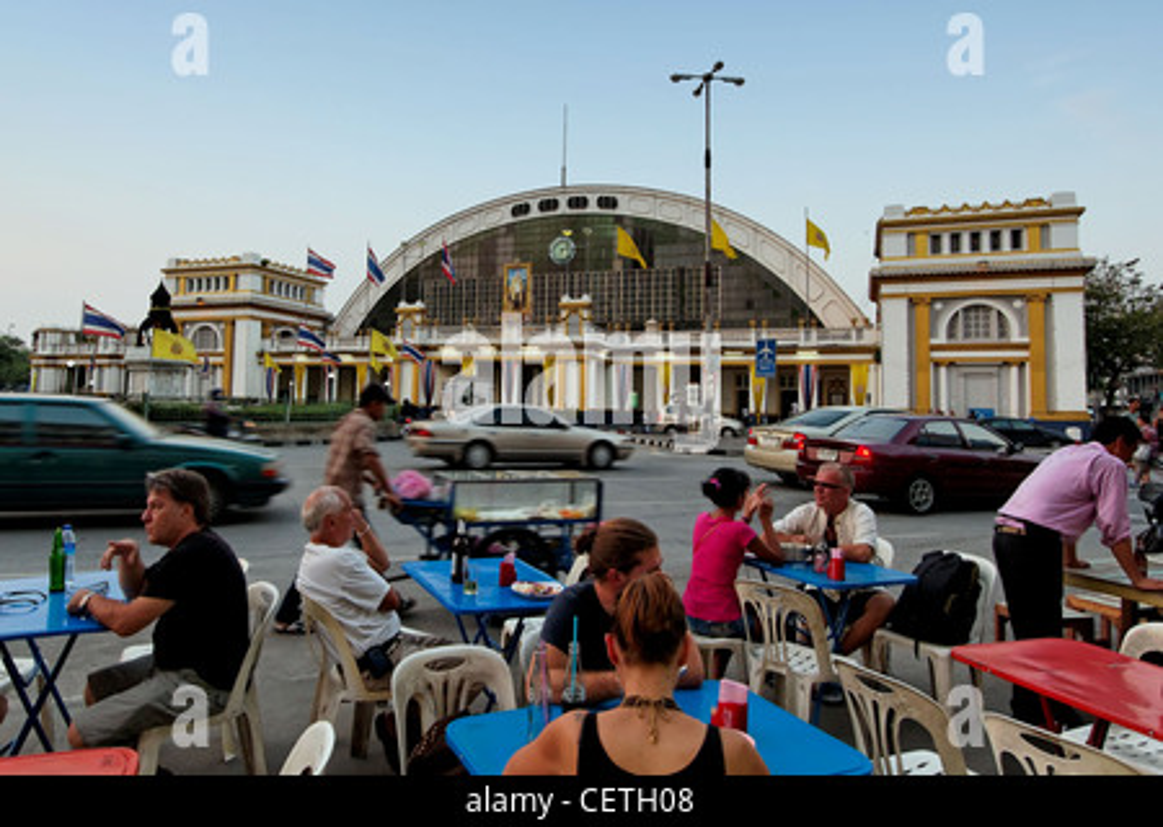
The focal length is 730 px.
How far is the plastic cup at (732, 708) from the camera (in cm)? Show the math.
Opposite edges: (732, 680), (732, 729)
True span ≈ 15.6 cm
Span in pixels = 729 − 680 = 49 px
Distance = focal length × true span / span in pixels = 730 × 15.6 / 49 = 232.4 cm
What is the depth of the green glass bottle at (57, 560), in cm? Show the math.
Opposite edges: (58, 527), (57, 593)
True span ≈ 33.4 cm
Span in pixels = √((58 − 57)² + (593 − 527)²) = 66 px
Distance = focal length × true span / span in pixels = 730 × 33.4 / 66 = 369.4 cm
